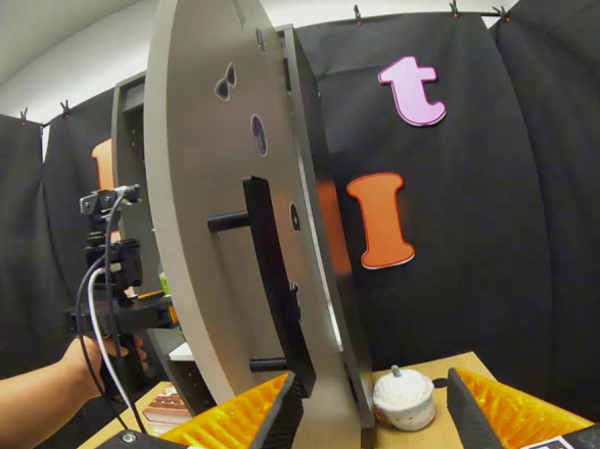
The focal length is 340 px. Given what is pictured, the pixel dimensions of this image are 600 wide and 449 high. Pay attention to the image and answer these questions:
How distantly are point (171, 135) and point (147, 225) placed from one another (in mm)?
534

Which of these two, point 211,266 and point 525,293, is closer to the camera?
point 211,266

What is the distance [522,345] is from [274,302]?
1084 mm

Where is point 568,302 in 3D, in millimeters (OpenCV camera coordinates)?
(867, 300, 775)

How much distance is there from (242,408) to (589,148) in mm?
1077

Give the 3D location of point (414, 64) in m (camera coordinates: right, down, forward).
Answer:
(0.335, -0.578, 0.869)

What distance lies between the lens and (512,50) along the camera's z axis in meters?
0.841

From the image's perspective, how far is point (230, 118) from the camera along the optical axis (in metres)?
0.235

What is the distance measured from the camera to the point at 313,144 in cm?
51.2

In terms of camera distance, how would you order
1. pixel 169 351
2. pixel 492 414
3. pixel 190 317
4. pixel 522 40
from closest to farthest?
pixel 492 414 → pixel 190 317 → pixel 169 351 → pixel 522 40

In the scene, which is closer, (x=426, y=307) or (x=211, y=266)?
(x=211, y=266)

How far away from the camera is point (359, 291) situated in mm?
906

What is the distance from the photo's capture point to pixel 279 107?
41.8 cm

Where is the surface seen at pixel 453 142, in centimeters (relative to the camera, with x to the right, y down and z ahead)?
(44.4, -28.2, 85.9)

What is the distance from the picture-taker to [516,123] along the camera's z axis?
0.839m

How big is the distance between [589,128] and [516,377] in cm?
98.3

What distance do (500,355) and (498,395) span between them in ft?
3.395

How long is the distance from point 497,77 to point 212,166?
109.1 cm

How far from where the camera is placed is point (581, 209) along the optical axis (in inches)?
28.48

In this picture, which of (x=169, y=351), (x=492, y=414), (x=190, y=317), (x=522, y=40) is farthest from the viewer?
(x=522, y=40)

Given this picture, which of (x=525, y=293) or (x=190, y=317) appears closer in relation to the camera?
(x=190, y=317)

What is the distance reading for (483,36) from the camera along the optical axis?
2.801ft

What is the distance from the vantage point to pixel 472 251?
2.813ft
